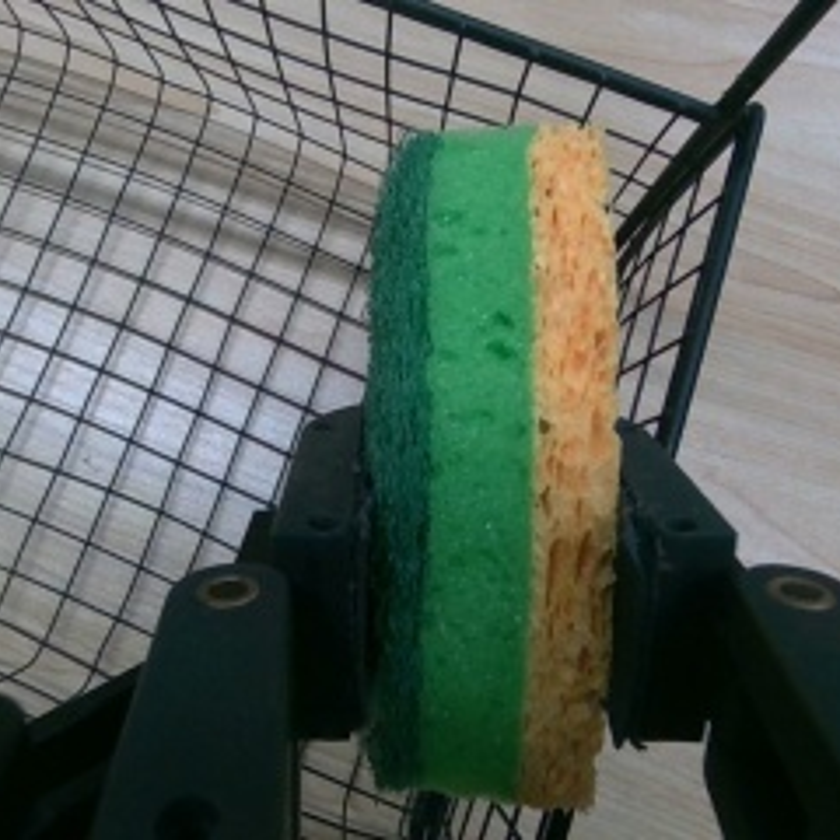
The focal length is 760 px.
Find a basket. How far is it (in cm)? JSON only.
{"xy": [12, 295], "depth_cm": 19.0}
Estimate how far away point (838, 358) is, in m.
0.196
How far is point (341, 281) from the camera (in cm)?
19.4
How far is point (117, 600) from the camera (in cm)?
17.6
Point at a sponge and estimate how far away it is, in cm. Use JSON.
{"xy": [491, 446], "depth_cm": 7.7}
